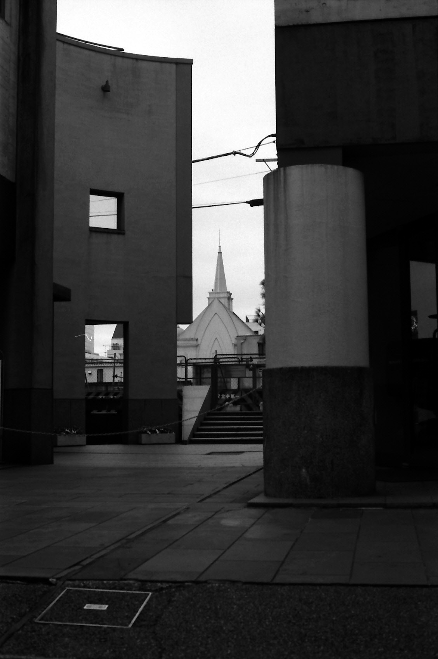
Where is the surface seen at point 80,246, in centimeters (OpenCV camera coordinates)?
(-427, -257, 2444)

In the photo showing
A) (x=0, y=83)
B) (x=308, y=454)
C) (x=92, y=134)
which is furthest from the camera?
(x=92, y=134)

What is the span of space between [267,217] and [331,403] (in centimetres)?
242

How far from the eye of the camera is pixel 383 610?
4648 mm

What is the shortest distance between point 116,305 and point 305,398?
16.5 meters

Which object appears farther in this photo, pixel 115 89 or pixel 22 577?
pixel 115 89

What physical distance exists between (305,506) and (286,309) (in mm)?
2277

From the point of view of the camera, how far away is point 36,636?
4.45 m

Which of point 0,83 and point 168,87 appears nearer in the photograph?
point 0,83

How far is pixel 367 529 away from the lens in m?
7.22

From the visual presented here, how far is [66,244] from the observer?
2417 cm

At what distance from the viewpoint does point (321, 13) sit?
9.73 metres

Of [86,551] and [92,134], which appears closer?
[86,551]

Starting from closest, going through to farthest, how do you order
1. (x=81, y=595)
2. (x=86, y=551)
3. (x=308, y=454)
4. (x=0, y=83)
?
(x=81, y=595) → (x=86, y=551) → (x=308, y=454) → (x=0, y=83)

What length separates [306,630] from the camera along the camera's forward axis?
4418 mm

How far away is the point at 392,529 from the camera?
7176mm

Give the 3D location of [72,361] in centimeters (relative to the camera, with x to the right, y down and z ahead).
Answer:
(-443, 96, 2400)

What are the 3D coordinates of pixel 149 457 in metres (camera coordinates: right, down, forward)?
(-1.59, 2.91, 17.97)

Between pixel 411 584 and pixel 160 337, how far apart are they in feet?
67.3

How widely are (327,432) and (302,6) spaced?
5200 mm

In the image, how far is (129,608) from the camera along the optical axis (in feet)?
15.9

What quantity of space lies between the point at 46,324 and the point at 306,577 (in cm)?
1182

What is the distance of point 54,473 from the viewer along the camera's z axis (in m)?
13.9
